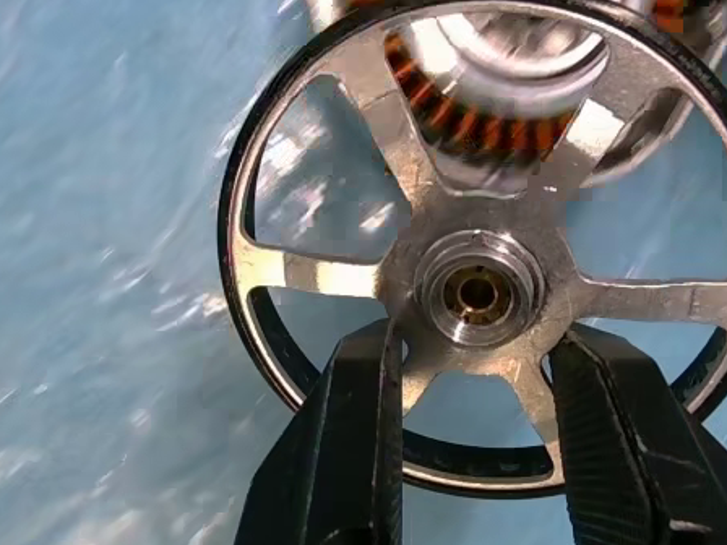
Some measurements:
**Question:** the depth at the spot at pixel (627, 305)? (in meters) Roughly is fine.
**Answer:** 0.09 m

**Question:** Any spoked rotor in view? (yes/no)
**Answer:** Yes

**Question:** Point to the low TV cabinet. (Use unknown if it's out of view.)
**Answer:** unknown

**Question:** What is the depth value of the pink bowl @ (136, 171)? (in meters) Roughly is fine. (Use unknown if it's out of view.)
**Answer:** unknown

